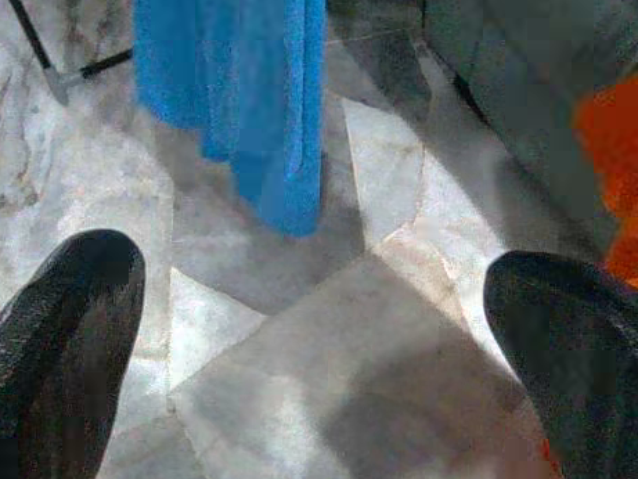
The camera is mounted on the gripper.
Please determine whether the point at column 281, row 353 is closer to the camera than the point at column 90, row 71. yes
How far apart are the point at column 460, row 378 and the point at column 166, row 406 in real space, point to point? They're about 38.7 centimeters apart.
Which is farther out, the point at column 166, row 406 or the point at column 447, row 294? Probably the point at column 447, row 294.
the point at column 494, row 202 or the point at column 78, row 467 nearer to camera Closer: the point at column 78, row 467
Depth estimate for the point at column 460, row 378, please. About 76.4 centimeters.
